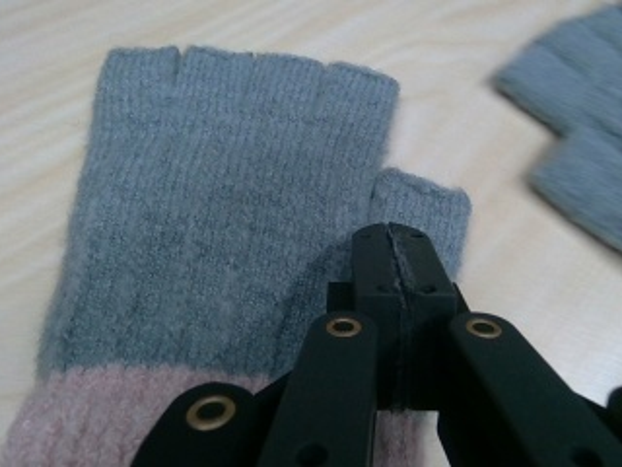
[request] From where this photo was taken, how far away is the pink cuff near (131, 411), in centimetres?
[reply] about 8.6 centimetres
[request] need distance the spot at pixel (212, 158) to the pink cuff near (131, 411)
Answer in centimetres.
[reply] about 6.1 centimetres
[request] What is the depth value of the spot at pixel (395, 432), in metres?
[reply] about 0.086 metres
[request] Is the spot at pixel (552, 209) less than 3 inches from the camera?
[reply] no
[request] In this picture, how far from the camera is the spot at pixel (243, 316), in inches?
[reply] about 3.8 inches
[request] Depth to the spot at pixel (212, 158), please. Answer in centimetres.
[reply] about 11.2 centimetres
